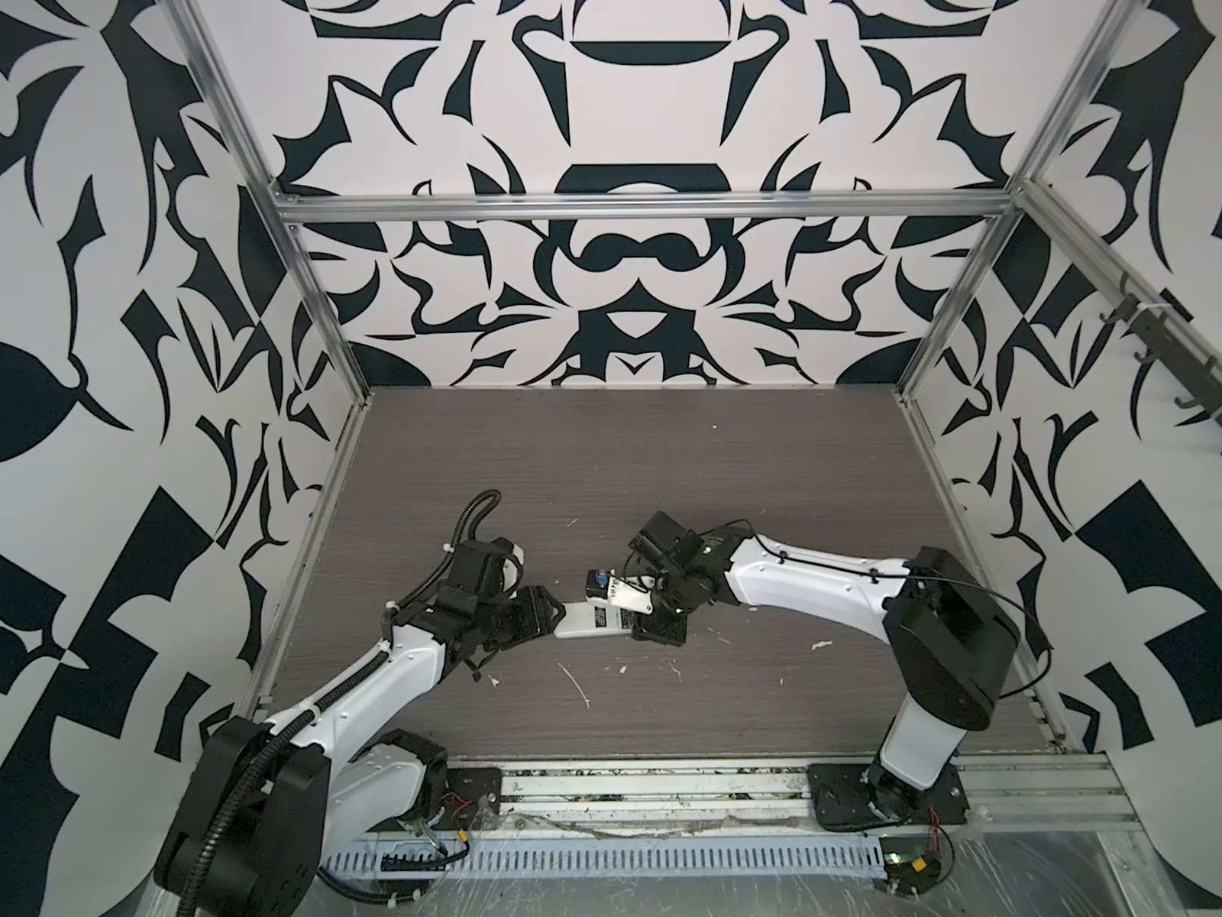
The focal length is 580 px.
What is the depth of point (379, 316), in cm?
113.4
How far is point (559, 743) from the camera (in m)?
0.803
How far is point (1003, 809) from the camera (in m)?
0.749
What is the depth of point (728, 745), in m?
0.805
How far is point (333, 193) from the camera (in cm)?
94.4
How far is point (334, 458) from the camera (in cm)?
118.4
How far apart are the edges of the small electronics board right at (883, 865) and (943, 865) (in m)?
0.076
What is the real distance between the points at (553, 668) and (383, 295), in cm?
74.5
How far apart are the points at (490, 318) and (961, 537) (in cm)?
97.0
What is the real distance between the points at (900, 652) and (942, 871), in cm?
44.9
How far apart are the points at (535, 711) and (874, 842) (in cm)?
46.9
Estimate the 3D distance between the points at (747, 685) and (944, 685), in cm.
42.2
